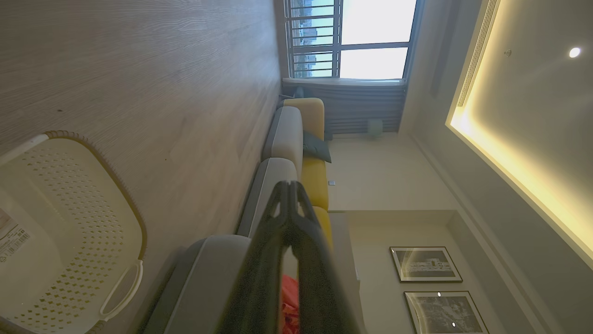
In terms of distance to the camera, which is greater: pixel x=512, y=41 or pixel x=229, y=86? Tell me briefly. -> Pixel x=512, y=41, it's more distant.
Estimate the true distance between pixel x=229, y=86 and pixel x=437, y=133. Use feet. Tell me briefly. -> Straight line: 12.7 ft.
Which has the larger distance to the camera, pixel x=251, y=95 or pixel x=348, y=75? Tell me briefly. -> It's pixel x=348, y=75.
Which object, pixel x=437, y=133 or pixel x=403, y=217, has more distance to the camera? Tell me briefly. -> The more distant is pixel x=437, y=133.
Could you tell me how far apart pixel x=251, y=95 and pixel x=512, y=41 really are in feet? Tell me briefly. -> Estimated: 10.3 ft.
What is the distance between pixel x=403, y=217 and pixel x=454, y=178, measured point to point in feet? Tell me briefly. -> Just about 4.0 ft.
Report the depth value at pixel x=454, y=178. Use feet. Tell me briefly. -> It's 11.2 ft away.
